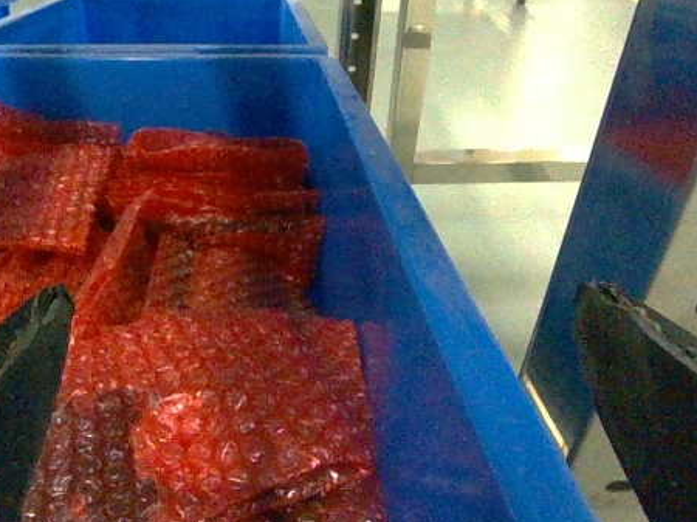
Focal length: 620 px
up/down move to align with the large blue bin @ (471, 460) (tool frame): down: 6.5 cm
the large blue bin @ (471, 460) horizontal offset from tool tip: right: 4.1 cm
